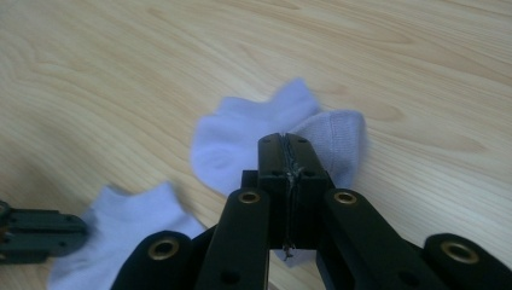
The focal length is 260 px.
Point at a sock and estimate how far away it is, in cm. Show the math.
Pixel: (124, 216)
Opposite edges: (50, 271), (174, 197)
Size in the image = sqrt((174 - 50)**2 + (271 - 197)**2) = 144 px
Real size ~ 9.8 cm
Depth = focal length * real size / size in the image = 260 * 9.8 / 144 = 17.7 cm
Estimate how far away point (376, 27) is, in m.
0.210
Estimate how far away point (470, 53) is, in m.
0.186
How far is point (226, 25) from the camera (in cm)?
24.1
